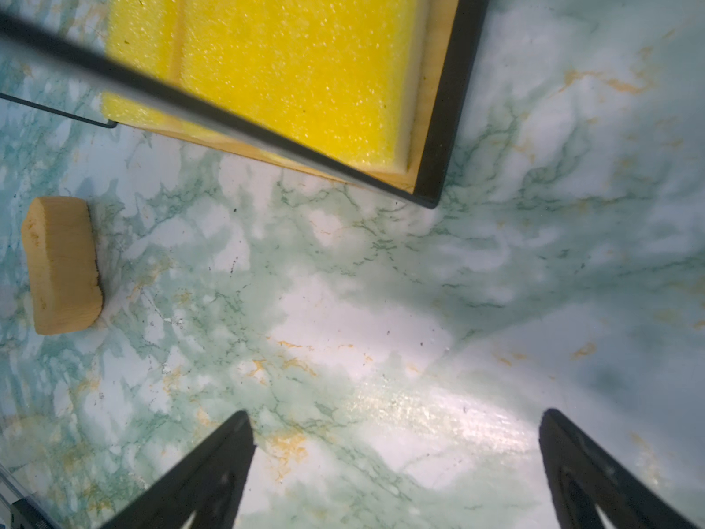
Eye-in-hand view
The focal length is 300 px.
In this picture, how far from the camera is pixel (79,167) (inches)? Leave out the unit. 13.5
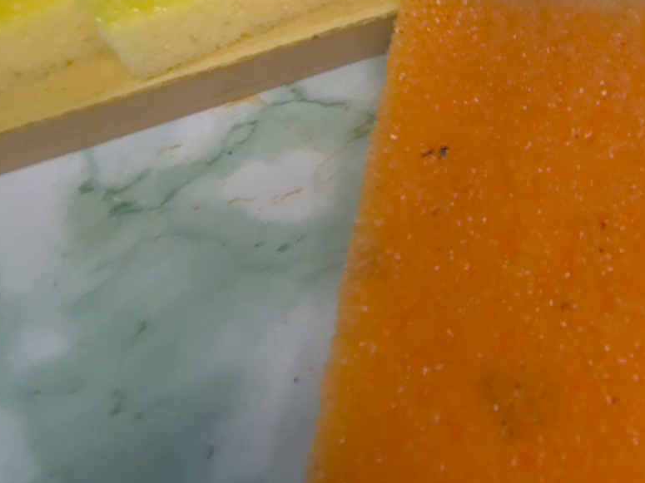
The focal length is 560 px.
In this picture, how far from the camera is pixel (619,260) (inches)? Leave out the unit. 3.1
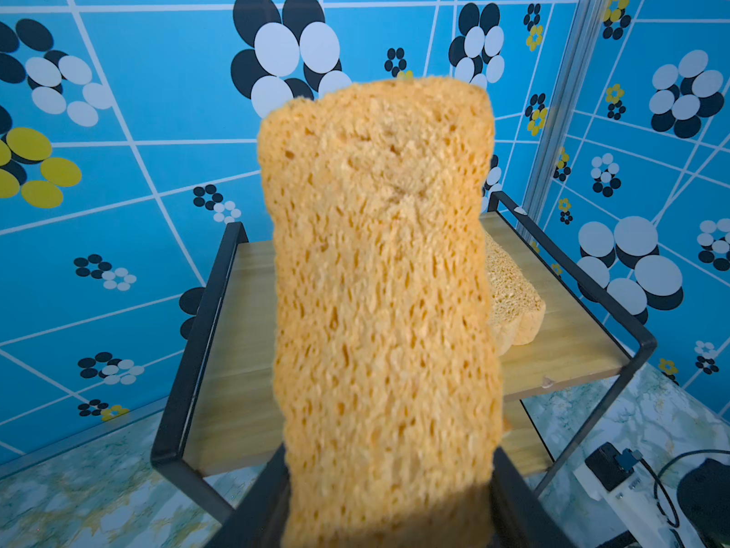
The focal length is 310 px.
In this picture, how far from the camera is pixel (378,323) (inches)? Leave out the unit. 2.6
